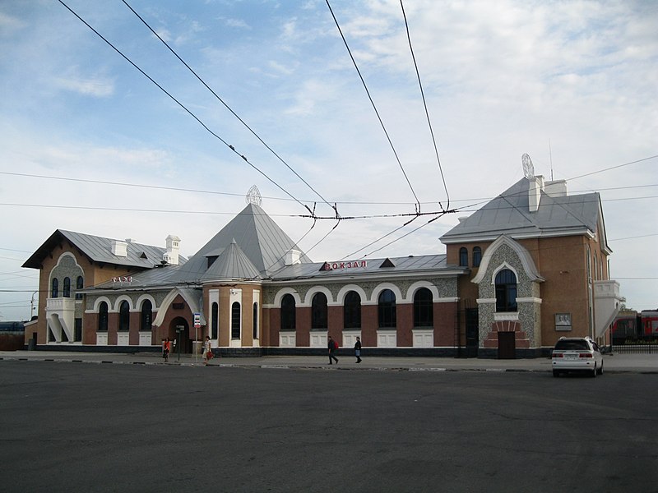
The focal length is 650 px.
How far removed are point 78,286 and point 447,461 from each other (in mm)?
50709

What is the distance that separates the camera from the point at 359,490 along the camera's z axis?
733 cm

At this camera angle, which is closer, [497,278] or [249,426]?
[249,426]

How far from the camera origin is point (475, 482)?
7.67m

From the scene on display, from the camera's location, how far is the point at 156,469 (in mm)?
8461

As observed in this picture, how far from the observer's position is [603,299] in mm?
39562

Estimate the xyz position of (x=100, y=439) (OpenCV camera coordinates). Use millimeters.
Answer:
(-3873, 3273, 10961)

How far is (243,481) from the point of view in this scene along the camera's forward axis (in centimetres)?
775

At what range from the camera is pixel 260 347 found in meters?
44.9

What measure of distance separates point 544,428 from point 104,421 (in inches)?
335

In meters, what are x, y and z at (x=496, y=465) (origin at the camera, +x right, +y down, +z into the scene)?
(2.23, 2.92, 8.59)

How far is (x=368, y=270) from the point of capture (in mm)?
43469

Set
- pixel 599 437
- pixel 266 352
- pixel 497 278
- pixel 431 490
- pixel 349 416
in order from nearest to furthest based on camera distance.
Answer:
pixel 431 490, pixel 599 437, pixel 349 416, pixel 497 278, pixel 266 352

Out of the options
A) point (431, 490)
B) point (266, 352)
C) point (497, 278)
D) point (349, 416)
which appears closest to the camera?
point (431, 490)

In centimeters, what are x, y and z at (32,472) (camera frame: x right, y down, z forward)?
(-388, 295, 845)

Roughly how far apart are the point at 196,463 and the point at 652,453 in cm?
645

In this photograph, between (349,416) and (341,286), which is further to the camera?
(341,286)

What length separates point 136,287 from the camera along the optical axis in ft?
163

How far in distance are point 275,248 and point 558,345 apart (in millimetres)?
29723

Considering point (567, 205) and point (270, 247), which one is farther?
point (270, 247)

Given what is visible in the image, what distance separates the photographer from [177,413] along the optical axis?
46.5ft

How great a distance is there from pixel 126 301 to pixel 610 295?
35.0 m

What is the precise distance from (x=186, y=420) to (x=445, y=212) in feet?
50.2
